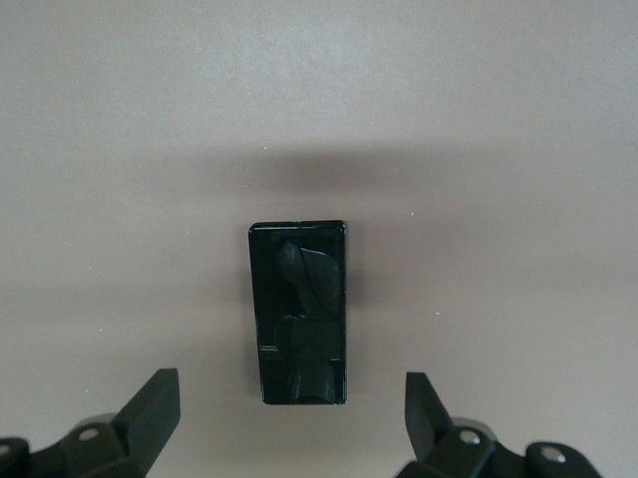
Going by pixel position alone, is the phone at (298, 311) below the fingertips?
no
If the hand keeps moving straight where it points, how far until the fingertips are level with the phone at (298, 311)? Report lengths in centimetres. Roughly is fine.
13 centimetres
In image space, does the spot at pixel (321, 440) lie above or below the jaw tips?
below
